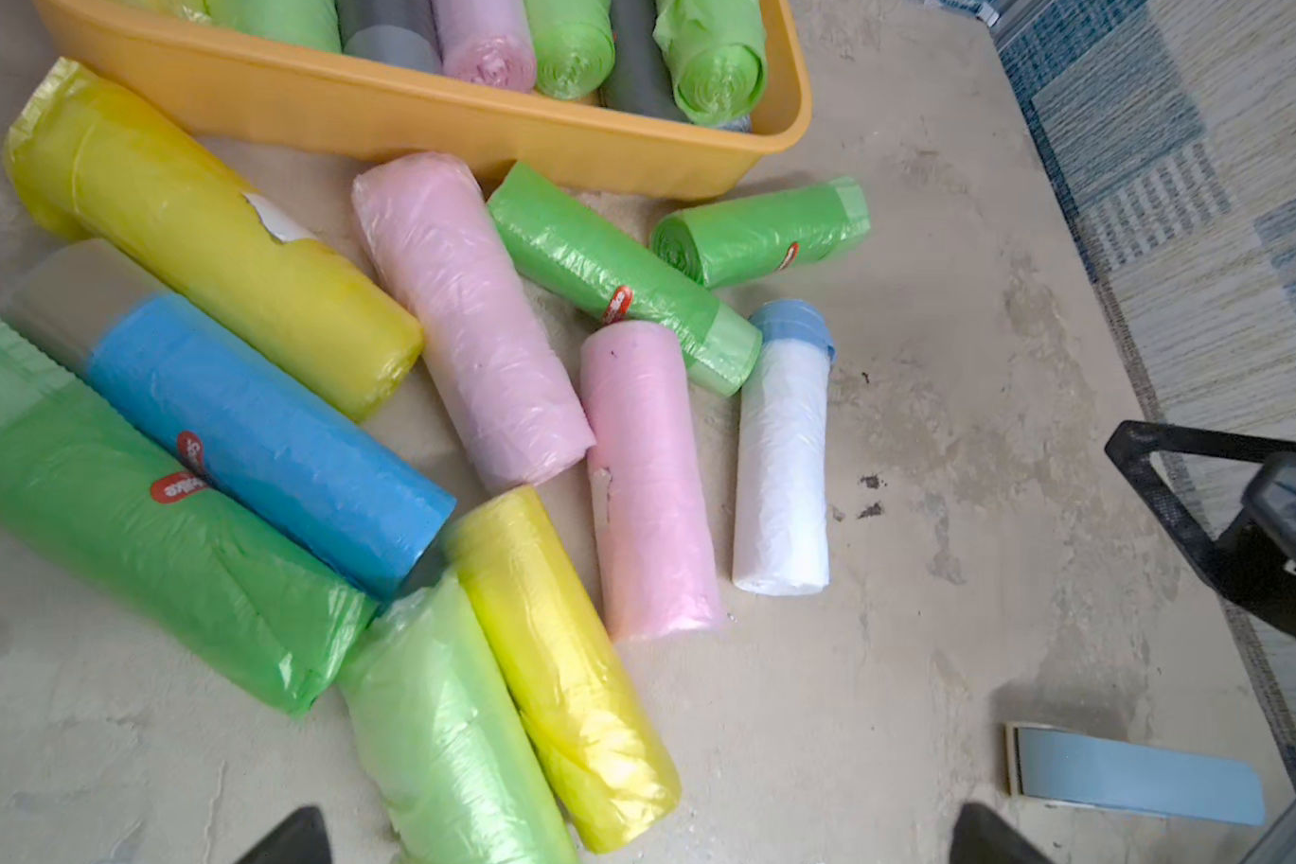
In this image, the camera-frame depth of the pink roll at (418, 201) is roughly 26 cm.
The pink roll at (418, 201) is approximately 4 cm in width.
